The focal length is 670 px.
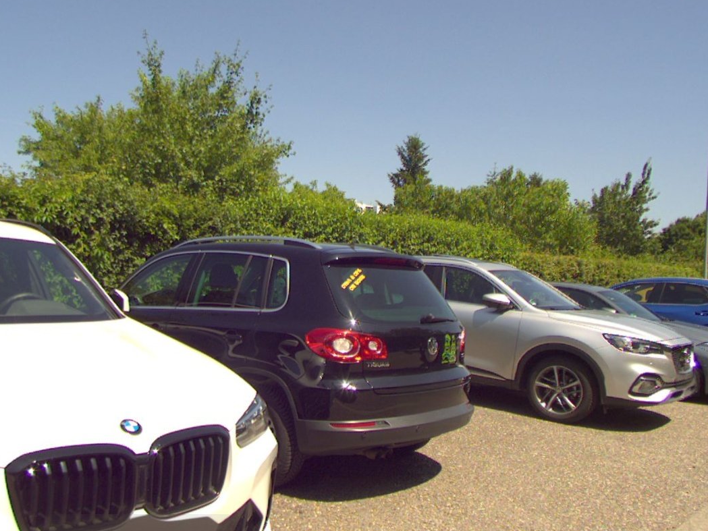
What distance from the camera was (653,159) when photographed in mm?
33078

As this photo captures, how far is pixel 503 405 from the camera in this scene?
797cm

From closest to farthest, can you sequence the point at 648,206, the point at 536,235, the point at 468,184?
the point at 536,235
the point at 468,184
the point at 648,206

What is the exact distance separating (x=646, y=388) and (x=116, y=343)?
5778mm

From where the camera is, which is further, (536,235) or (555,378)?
(536,235)

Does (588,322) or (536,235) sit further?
(536,235)

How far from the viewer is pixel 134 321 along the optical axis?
3404 mm

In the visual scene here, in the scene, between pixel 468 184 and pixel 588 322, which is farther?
pixel 468 184

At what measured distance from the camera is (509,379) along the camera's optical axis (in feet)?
25.5

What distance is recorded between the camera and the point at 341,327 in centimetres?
420

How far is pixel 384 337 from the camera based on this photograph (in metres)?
4.37

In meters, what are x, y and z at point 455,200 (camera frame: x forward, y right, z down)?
(21.95, 3.07, -1.95)

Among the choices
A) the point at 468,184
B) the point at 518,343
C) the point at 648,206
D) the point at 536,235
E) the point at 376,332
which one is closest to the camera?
the point at 376,332

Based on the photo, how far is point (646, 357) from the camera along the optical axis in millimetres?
7064

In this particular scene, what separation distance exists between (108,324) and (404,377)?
6.33ft

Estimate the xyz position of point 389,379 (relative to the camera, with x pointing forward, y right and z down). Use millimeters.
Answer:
(4204, 209, 681)

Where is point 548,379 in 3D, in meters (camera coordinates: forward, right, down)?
(7.79, 2.10, 1.22)

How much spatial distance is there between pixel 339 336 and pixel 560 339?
154 inches

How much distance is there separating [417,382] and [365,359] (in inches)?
18.6

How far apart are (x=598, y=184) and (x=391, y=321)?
32.0 metres

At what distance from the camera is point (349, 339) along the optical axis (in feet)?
14.1

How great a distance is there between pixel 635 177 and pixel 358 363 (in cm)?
3377

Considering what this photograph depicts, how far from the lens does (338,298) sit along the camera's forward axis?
4.30 metres
